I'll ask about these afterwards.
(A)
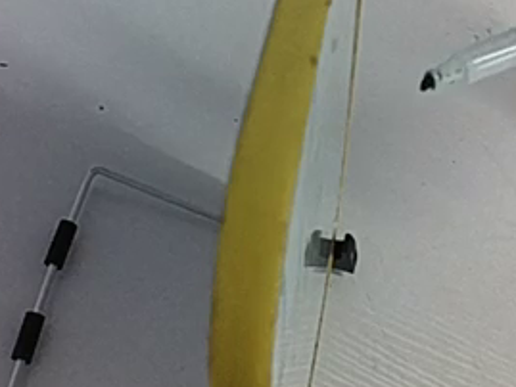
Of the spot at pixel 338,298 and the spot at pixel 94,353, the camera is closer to the spot at pixel 94,353.
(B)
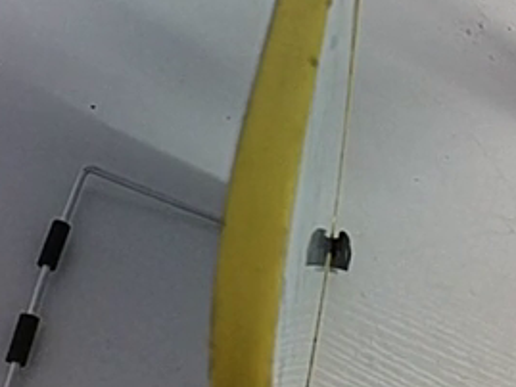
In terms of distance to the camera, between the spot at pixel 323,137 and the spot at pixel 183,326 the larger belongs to the spot at pixel 323,137.
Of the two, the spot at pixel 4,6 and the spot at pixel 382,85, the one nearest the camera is the spot at pixel 4,6.
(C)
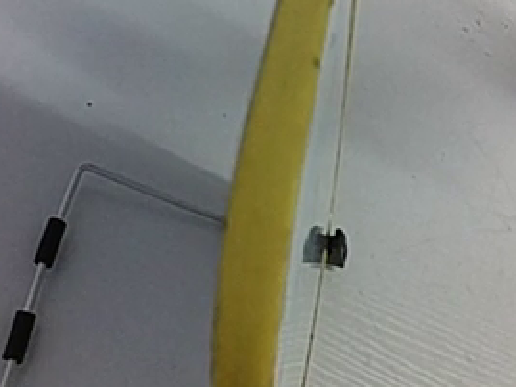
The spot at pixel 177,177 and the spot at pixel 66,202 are 7.4 cm apart.
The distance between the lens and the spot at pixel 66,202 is 37.1 cm.
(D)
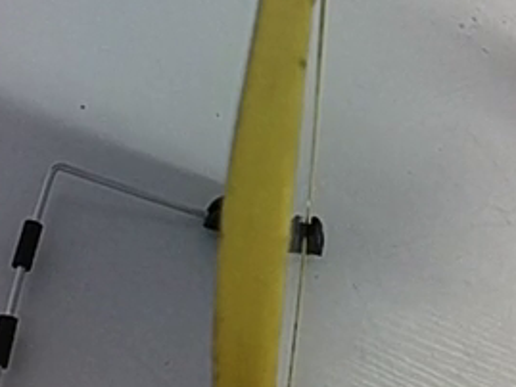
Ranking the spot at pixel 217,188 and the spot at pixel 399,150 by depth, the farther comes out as the spot at pixel 399,150.
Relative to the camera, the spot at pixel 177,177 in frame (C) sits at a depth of 40.9 cm.
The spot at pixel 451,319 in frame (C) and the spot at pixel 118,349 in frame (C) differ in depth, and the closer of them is the spot at pixel 118,349 in frame (C).
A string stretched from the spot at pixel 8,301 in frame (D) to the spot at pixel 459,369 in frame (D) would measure 27.7 cm.
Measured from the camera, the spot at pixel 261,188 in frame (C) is 5.8 cm away.
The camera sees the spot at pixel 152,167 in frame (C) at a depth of 40.5 cm.
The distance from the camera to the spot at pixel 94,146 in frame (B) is 40.0 cm.
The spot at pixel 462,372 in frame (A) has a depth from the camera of 40.7 cm.
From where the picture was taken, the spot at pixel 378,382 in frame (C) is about 38.5 cm away.
